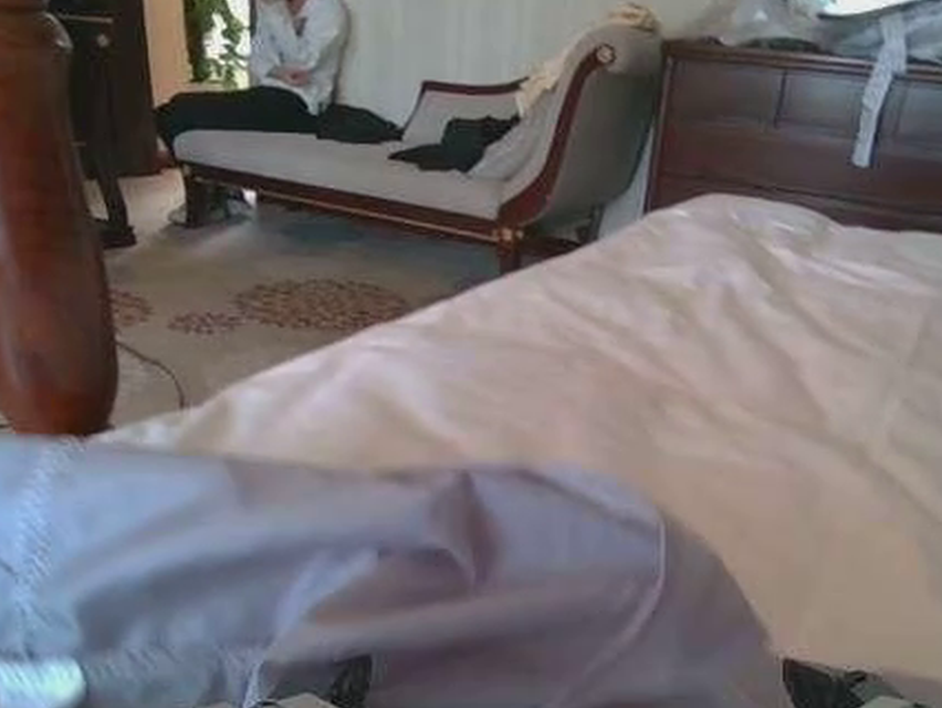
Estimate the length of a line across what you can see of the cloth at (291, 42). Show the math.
Real span ~ 39.9 cm
Edges: (253, 37), (343, 49)
Span in the image = sqrt((343 - 253)**2 + (49 - 37)**2) = 91 px
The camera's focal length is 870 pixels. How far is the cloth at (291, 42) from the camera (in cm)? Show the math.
Depth = focal length * real span / span in the image = 870 * 39.9 / 91 = 381.5 cm
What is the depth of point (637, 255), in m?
1.060
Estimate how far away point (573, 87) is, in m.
2.697
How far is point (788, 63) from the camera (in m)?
2.641
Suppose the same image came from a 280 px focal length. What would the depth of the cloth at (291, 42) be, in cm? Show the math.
Depth = focal length * real span / span in the image = 280 * 39.9 / 91 = 122.8 cm
